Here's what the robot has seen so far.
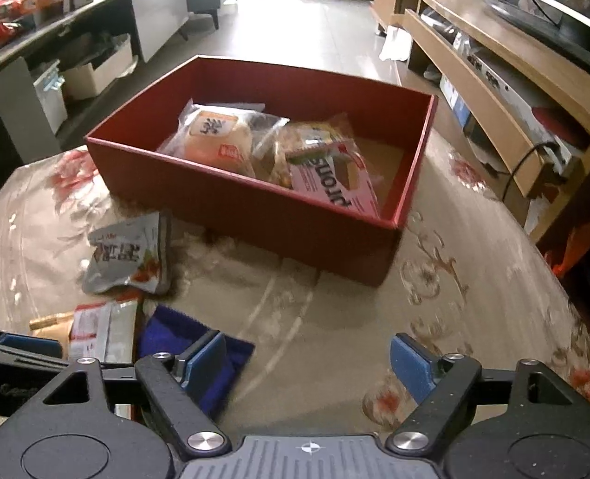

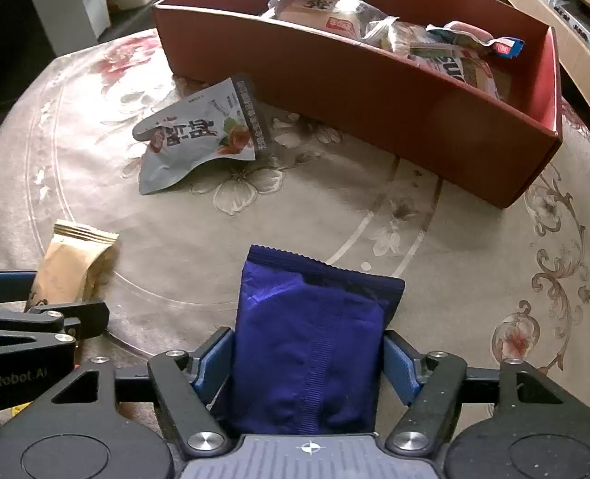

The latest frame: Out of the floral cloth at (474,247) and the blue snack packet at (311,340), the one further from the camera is the floral cloth.
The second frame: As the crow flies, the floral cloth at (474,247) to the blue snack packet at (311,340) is 11 cm.
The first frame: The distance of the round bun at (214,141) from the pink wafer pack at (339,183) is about 10 cm.
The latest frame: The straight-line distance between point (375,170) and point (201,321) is 13 cm.
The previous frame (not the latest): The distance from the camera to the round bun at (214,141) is 26 cm.
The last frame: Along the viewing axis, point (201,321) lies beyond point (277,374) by 4 cm.
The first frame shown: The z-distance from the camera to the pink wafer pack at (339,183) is 26 cm.
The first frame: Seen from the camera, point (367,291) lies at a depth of 25 cm.
